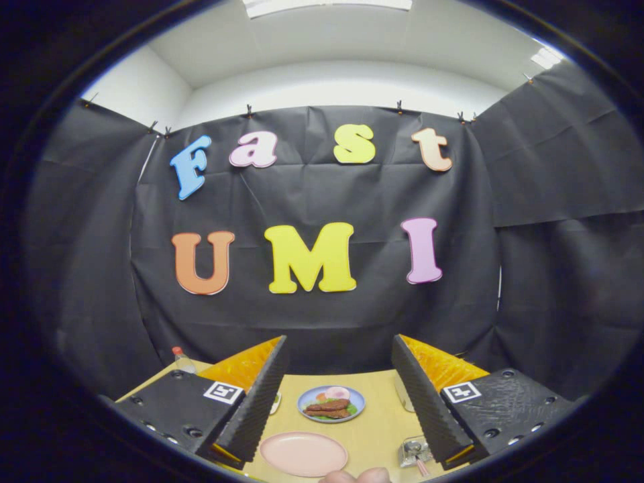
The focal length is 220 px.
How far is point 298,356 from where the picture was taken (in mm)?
760

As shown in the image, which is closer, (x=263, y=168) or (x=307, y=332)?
(x=307, y=332)

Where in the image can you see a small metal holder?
[414,451]

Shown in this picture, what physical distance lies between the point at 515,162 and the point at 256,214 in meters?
1.154

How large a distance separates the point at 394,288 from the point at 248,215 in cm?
66.3

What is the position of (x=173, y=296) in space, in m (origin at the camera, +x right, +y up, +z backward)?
(-0.683, -0.275, -0.771)

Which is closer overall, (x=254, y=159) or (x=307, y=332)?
(x=307, y=332)

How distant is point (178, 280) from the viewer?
2.568 ft

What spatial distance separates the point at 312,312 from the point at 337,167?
2.197ft

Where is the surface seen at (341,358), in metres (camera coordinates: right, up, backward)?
(0.066, -0.549, -0.760)

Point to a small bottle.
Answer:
(182, 360)

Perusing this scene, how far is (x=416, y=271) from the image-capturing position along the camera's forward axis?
0.788 meters

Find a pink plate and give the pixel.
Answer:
[303, 454]

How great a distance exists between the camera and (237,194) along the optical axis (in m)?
0.834

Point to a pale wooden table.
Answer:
(375, 430)

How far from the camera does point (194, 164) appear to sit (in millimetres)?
847

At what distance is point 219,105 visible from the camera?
2.980ft

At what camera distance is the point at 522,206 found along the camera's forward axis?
59.5cm

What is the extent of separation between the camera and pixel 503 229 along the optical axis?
72.2 cm

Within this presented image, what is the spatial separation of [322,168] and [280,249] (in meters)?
0.411
